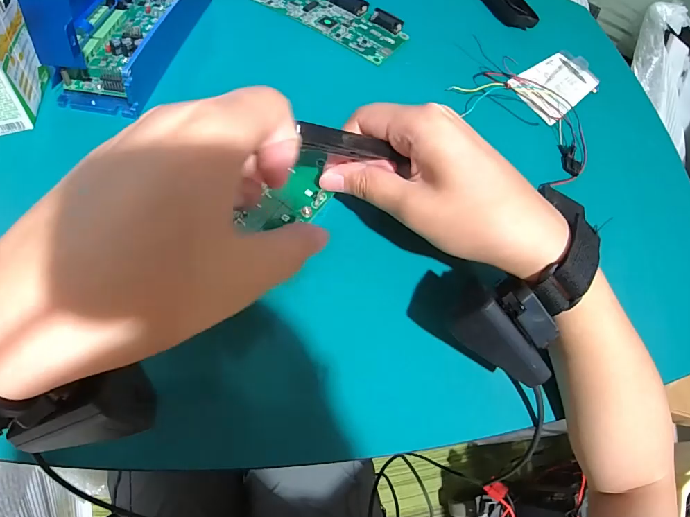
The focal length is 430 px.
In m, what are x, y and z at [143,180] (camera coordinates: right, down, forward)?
(-0.053, -0.022, 0.105)

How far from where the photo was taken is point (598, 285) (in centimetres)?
22.3

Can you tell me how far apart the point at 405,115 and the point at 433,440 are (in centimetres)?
18.3

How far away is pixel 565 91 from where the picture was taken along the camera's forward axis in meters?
0.41

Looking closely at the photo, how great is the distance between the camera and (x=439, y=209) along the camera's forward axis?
0.22m

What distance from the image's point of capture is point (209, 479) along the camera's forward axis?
1.360ft

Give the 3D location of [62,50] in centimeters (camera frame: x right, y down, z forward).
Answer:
(-17.5, -14.5, 21.2)

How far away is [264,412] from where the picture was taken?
0.705 ft

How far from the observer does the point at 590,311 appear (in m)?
0.22

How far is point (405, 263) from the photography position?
10.81 inches

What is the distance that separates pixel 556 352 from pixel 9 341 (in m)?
0.28

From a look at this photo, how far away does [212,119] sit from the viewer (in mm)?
121

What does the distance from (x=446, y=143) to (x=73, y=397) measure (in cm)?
19.7

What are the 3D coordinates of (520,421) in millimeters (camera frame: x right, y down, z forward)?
(124, 105, 259)

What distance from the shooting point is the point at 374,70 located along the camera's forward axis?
340mm
